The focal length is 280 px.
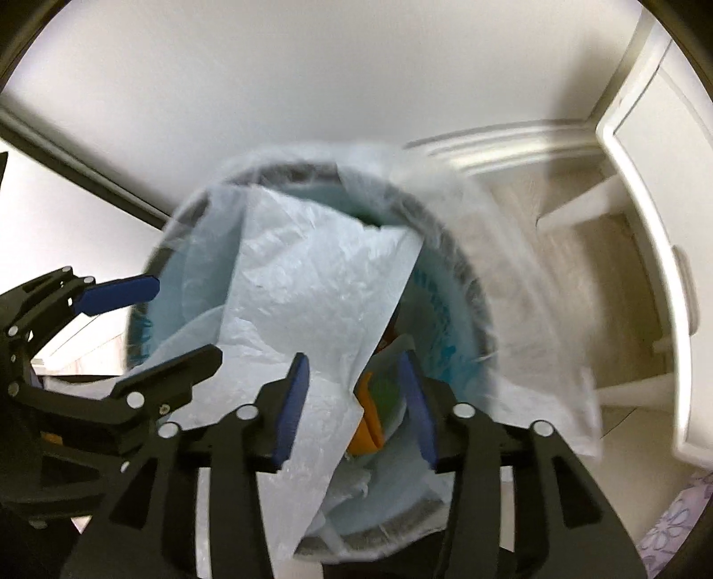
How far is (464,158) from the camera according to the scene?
42.0 centimetres

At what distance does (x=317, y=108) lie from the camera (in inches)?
11.50
